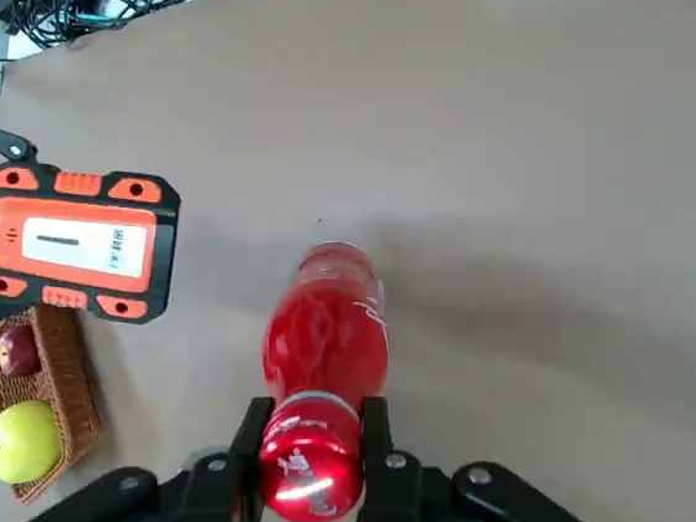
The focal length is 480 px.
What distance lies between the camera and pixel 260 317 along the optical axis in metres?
0.526

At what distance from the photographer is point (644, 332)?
0.341m

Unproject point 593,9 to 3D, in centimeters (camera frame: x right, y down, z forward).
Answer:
(19.2, -19.7, 36.9)

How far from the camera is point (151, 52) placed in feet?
2.232

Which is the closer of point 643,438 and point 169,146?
point 643,438

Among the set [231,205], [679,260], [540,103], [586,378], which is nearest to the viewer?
[679,260]

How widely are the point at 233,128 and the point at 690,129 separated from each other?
17.97 inches

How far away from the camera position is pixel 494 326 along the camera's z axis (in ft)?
1.309

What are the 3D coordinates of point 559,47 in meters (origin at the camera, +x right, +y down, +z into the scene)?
(0.171, -0.172, 0.381)

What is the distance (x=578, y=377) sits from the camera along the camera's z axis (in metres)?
0.363

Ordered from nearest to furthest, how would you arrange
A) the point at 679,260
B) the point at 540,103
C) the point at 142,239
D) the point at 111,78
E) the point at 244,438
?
the point at 244,438 → the point at 142,239 → the point at 679,260 → the point at 540,103 → the point at 111,78

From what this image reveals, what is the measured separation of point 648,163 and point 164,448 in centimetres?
59.9

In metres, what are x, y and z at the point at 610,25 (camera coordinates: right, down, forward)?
(0.201, -0.181, 0.362)

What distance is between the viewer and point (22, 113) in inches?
35.18

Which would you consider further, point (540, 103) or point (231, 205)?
point (231, 205)

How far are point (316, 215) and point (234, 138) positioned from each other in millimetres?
162

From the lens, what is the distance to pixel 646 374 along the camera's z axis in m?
0.339

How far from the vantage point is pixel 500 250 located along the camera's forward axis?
1.311 ft

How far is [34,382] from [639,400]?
70.1 cm

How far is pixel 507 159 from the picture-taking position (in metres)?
0.399

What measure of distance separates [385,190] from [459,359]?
0.169 meters

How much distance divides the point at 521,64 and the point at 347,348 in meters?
0.334

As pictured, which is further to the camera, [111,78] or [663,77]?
[111,78]
